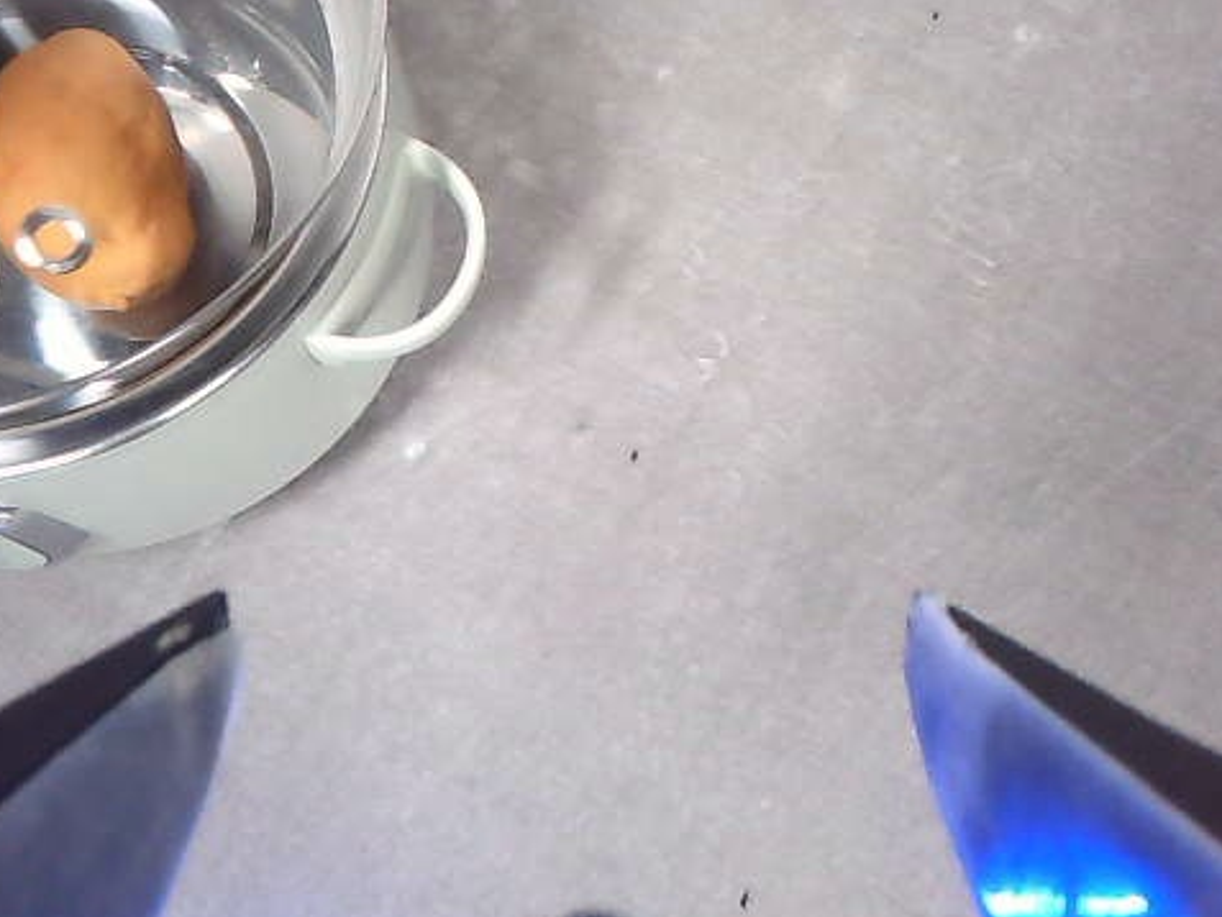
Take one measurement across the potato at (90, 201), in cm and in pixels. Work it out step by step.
Real size ≈ 8.9 cm
Edges: (42, 42), (122, 307)
Apparent size = √((122 − 42)² + (307 − 42)²) = 277 px
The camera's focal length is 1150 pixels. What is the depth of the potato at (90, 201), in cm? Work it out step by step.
Depth = focal length × real size / apparent size = 1150 × 8.9 / 277 = 36.9 cm
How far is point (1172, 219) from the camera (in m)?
0.486
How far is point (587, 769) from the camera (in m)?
0.425
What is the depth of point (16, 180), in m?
0.359
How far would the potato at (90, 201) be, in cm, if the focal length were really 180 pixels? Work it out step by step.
Depth = focal length × real size / apparent size = 180 × 8.9 / 277 = 5.8 cm
